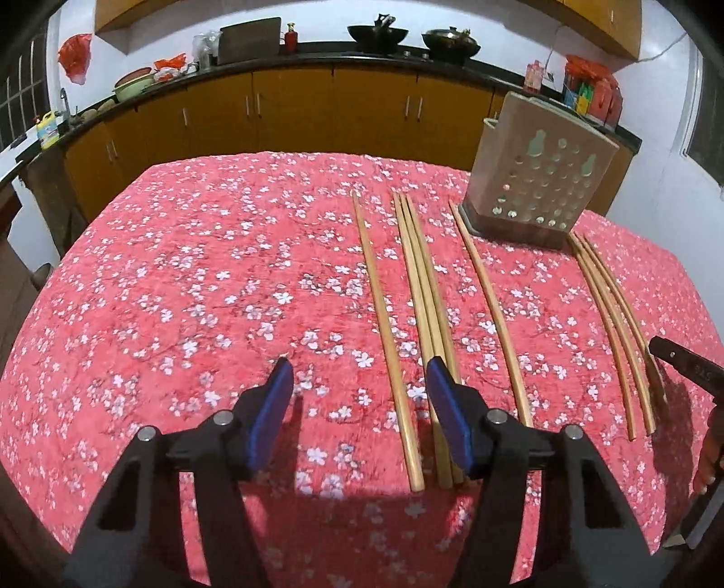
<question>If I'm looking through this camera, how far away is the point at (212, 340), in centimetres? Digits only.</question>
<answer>16.0</answer>
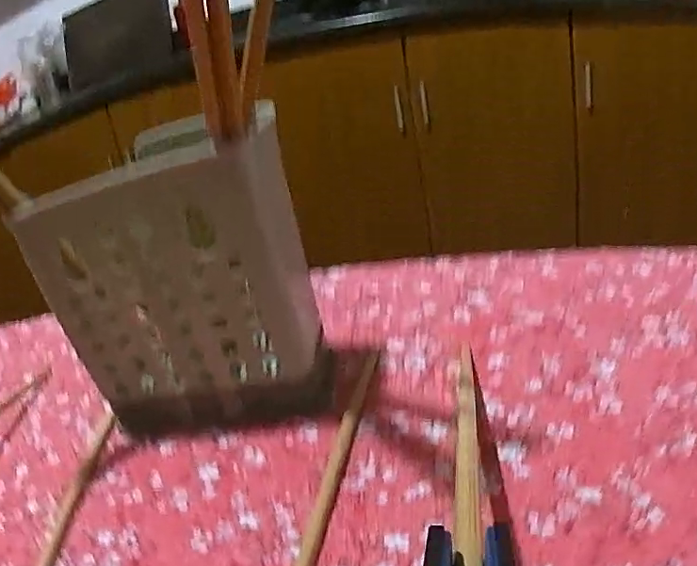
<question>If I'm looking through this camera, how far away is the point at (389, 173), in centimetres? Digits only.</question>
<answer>140.7</answer>
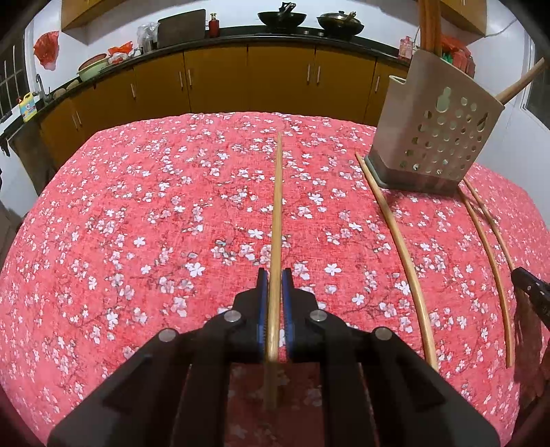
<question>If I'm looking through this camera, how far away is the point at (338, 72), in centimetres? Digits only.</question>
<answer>95.9</answer>
